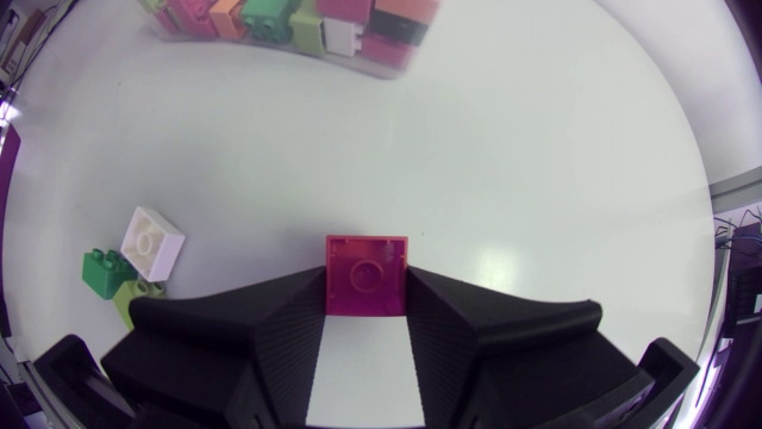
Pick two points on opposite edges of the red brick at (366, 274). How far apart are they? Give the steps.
Actual span: about 3.1 cm
Opposite edges: (366, 236), (366, 316)
Span in pixels = 316 - 236 = 80 px
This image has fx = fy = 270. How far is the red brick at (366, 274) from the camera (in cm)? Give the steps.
Distance = focal length * actual span / span in pixels = 270 * 3.1 / 80 = 10.5 cm
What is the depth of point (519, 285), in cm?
14.5
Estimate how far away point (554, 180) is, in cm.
16.2
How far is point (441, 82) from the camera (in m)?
0.168
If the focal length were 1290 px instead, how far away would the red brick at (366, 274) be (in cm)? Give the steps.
Distance = focal length * actual span / span in pixels = 1290 * 3.1 / 80 = 50.0 cm
